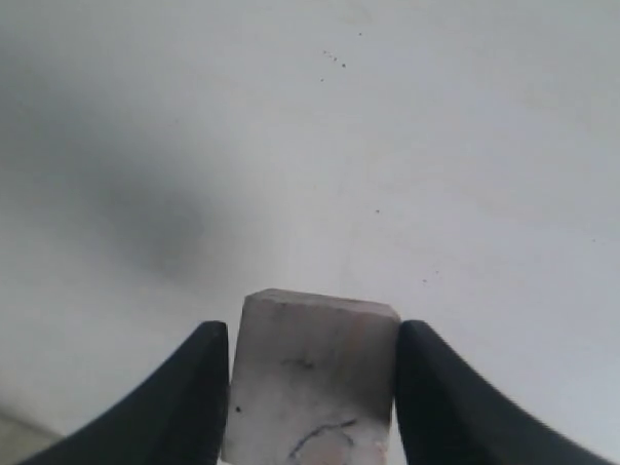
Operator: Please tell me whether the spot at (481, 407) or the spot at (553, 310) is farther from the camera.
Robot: the spot at (553, 310)
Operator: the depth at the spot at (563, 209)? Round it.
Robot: 0.20 m
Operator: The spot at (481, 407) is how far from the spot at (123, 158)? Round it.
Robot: 0.16 m
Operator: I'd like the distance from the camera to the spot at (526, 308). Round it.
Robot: 0.20 m
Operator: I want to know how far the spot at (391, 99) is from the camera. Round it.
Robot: 0.19 m
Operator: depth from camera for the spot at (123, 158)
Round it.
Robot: 0.19 m
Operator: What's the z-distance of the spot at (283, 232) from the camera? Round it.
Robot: 0.19 m
